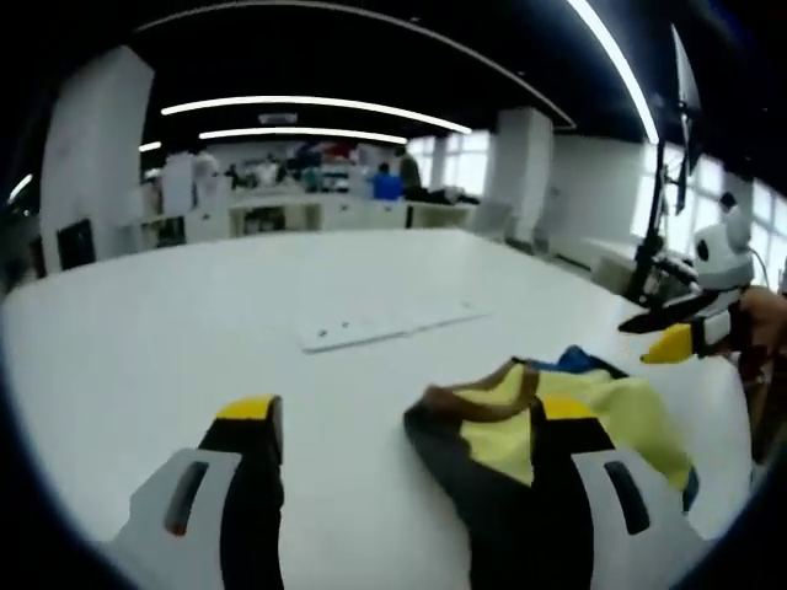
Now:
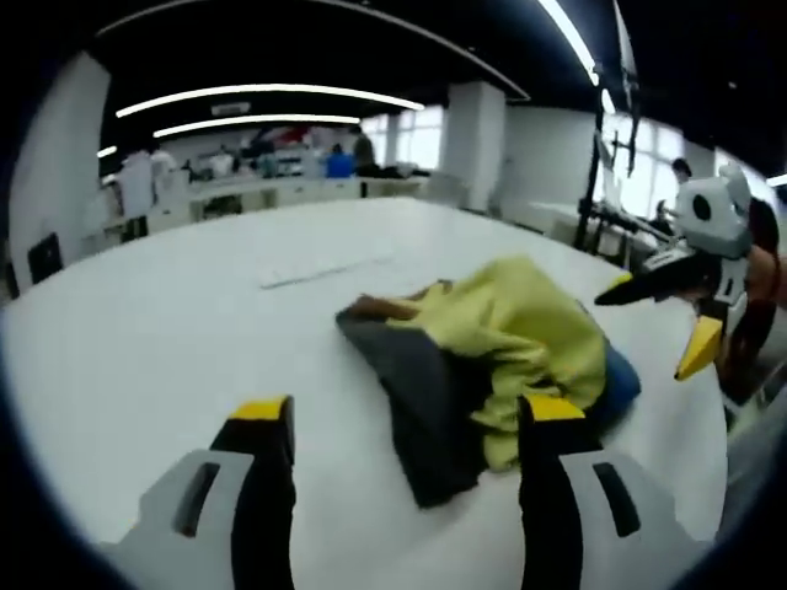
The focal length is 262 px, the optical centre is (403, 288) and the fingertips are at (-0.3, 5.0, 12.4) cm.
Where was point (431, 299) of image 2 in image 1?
[508, 390]
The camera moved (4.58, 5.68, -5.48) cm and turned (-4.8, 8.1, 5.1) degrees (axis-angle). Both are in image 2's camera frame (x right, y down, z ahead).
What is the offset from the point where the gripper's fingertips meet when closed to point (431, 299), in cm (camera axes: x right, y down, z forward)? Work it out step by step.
In image 1: (508, 390)
Lens distortion: too large to triangulate
Depth ~ 29.3 cm
Right of the camera = (x - centre x) * depth / focal length = (431 - 403) * 29.3 / 262 = 3.1 cm
Down from the camera = (y - centre y) * depth / focal length = (299 - 288) * 29.3 / 262 = 1.2 cm
From the fingertips = (right, down, depth) - fingertips = (3.1, 1.2, 29.3) - (-0.3, 5.0, 12.4) = (3.4, -3.8, 16.9) cm
Between the fingers? no
